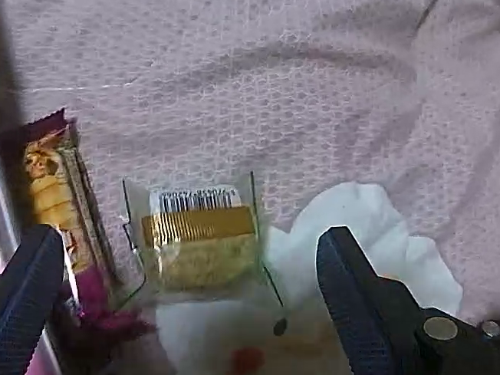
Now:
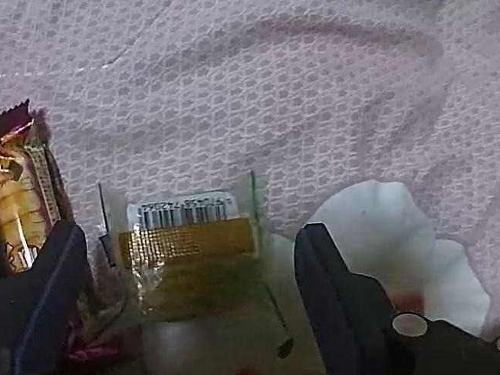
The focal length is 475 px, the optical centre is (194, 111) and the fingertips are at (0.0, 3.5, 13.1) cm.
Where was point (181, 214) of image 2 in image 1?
[194, 202]
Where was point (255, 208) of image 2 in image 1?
[254, 201]
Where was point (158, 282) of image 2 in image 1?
[175, 256]
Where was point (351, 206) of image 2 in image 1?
[335, 203]
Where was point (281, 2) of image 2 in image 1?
[276, 32]
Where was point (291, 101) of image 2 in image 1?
[283, 114]
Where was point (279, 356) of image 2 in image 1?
[275, 332]
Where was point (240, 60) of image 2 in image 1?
[241, 80]
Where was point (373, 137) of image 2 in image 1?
[354, 146]
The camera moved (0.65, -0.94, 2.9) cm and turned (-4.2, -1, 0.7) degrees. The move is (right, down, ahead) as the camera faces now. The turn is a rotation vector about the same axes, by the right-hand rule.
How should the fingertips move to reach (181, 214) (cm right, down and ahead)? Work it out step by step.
Same point in image 1: (194, 202)
Lens distortion: small
With the camera's turn undone = (194, 202) rotated by (4.2, 1, -0.7) degrees = (203, 166)
Shift in y = 166 - 214 = -48 px
Pixels from centre = 166 - 111 = 55 px
Depth = (focal length * move down - pixels from centre * move ahead) / shift = (475 * (-0.94) - 55 * 2.9) / (-48) = (-446.5 - 159.5) / (-48) = -606 / (-48) = 12.6 cm
Right of the camera = (x - centre x) * depth / focal length = (181 - 194) * 12.6 / 475 = -0.3 cm
Down from the camera = (y - centre y) * depth / focal length = (214 - 111) * 12.6 / 475 = 2.7 cm
From the fingertips = (right, down, depth) - fingertips = (-0.3, 2.7, 12.6) - (0.0, 3.5, 13.1) = (-0.3, -0.8, -0.5) cm
If I closed now, would that point be between the fingertips? yes
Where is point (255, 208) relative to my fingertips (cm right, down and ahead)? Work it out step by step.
Same point in image 1: (254, 201)
Lens distortion: small
With the camera's turn undone = (254, 201) rotated by (4.2, 1, -0.7) degrees = (263, 165)
Shift in y = 165 - 208 = -43 px
Pixels from centre = 165 - 111 = 54 px
Depth = (focal length * move down - pixels from centre * move ahead) / shift = (475 * (-0.94) - 54 * 2.9) / (-43) = (-446.5 - 156.6) / (-43) = -603.1 / (-43) = 14.0 cm
Right of the camera = (x - centre x) * depth / focal length = (255 - 194) * 14.0 / 475 = 1.8 cm
Down from the camera = (y - centre y) * depth / focal length = (208 - 111) * 14.0 / 475 = 2.9 cm
From the fingertips = (right, down, depth) - fingertips = (1.8, 2.9, 14.0) - (0.0, 3.5, 13.1) = (1.8, -0.6, 0.9) cm
If I closed now, would that point be between the fingertips? maybe
